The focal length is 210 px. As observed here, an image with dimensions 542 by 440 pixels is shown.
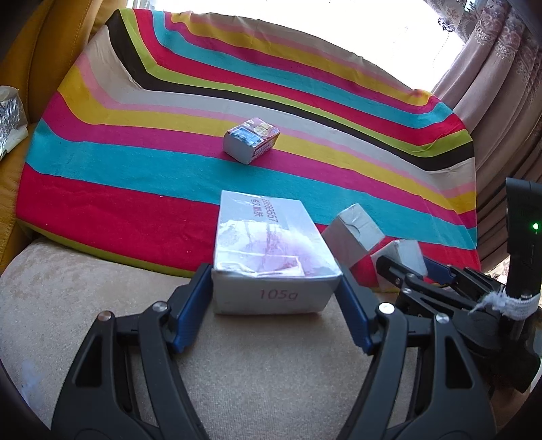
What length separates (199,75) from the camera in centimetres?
34.6

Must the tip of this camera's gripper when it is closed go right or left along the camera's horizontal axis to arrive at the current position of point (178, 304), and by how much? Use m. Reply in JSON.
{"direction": "left", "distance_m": 0.041}

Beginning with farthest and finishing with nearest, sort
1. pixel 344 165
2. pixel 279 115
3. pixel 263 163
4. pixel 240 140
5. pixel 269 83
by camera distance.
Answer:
pixel 269 83
pixel 279 115
pixel 344 165
pixel 263 163
pixel 240 140

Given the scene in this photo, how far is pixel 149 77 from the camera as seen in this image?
0.281 m

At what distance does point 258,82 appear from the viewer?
401 millimetres

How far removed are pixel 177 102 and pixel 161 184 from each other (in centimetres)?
18.1

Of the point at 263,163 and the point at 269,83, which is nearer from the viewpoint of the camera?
the point at 263,163

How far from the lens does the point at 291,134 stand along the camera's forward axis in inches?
11.64

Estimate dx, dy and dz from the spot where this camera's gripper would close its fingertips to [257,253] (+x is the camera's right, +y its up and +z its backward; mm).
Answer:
(-8, 14, 28)

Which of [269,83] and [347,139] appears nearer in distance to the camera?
[347,139]

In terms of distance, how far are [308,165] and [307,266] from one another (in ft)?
0.596

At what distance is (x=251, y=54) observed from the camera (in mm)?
414

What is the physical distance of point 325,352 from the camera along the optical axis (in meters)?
0.117

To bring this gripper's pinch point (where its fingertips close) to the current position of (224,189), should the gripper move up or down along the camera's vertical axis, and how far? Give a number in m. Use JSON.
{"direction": "up", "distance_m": 0.057}

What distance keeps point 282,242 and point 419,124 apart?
0.628 meters

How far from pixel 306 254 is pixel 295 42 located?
577 millimetres

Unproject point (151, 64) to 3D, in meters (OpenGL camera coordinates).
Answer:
(-0.243, 0.295, -0.282)

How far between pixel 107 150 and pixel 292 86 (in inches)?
16.41

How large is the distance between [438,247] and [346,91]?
17.53 inches

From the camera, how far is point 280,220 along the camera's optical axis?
0.434ft

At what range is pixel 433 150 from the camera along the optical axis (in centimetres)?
42.6

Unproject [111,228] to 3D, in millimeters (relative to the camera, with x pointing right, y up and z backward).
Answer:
(-133, -14, -132)

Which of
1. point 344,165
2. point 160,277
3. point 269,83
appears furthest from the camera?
point 269,83

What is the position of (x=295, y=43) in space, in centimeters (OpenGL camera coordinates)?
(5.8, 45.6, -42.4)

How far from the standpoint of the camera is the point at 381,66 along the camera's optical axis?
1.585 ft

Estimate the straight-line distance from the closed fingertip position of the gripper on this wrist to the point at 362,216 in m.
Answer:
0.088

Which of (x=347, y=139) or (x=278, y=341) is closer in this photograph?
(x=278, y=341)
